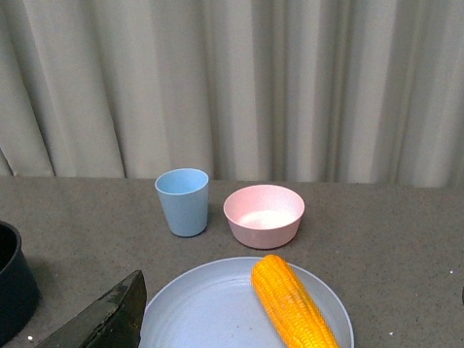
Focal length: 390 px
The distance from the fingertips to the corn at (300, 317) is 303 mm.
